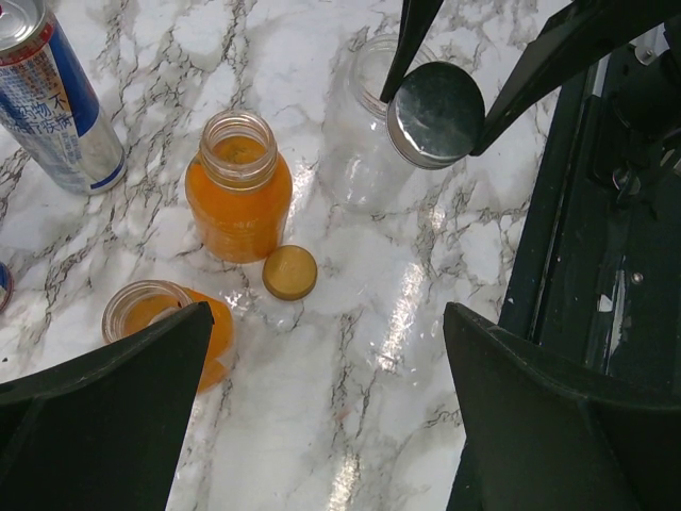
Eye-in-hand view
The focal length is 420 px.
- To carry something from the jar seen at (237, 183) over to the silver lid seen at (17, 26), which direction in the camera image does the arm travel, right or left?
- left
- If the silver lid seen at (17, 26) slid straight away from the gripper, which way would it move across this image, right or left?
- left
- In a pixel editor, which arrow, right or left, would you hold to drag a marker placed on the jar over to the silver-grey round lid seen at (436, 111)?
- right
